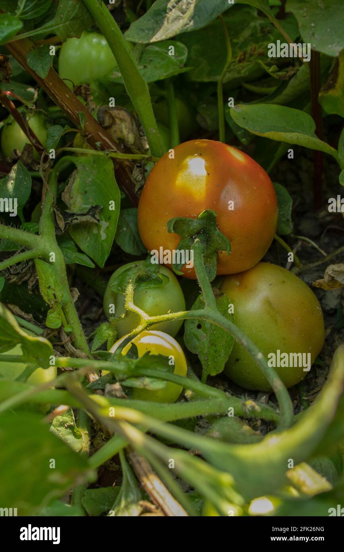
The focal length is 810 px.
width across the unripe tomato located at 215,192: 7 cm.
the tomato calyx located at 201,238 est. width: 3 cm.
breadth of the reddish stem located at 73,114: 1 cm.
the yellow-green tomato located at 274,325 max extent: 6 cm.
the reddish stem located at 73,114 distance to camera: 43 cm.
